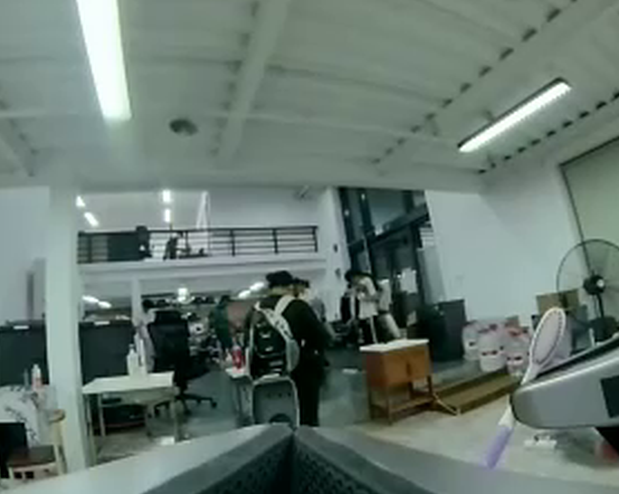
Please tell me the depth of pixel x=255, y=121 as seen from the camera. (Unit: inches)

111.6in

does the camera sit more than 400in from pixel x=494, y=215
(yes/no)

no

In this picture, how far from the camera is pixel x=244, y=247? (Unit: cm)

545.2cm

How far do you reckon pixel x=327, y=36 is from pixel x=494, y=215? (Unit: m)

3.699m

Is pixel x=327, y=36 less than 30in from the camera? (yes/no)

no

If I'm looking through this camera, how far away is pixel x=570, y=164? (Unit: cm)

369.2cm

